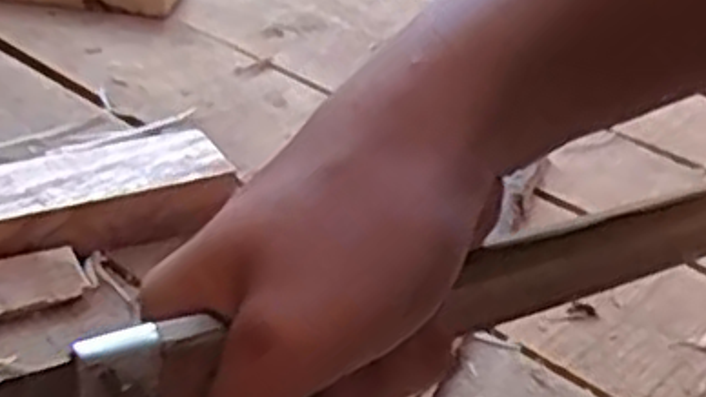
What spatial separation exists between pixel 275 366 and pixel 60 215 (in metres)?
0.270

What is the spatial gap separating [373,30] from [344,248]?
1.646ft

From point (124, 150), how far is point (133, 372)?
30.1 cm

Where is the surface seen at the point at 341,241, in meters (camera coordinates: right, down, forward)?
(-0.003, 0.009, 0.223)

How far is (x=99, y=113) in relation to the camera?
0.597 metres

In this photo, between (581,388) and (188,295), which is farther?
(581,388)

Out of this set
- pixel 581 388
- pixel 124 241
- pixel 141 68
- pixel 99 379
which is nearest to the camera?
pixel 99 379

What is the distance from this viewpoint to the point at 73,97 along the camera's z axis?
620 mm

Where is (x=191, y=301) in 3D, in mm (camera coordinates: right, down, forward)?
(-37, 23, 239)

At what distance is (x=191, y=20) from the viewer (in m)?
0.725

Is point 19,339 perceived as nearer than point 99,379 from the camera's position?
No

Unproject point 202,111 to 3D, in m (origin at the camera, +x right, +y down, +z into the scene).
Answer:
(-0.086, -0.049, 0.605)

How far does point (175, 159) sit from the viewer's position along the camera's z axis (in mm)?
500

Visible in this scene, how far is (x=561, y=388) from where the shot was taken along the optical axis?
42.6 centimetres

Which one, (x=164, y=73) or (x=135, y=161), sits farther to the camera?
(x=164, y=73)

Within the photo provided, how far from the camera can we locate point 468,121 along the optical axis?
9.26 inches

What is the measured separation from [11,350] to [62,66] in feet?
0.915

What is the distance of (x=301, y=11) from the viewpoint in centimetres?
73.5

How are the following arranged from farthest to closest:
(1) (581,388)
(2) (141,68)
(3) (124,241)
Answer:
(2) (141,68), (3) (124,241), (1) (581,388)

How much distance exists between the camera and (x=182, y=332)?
0.230 m

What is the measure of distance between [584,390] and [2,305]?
9.52 inches

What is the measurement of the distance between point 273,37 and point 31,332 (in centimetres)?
32.0

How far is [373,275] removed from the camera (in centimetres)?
22.1
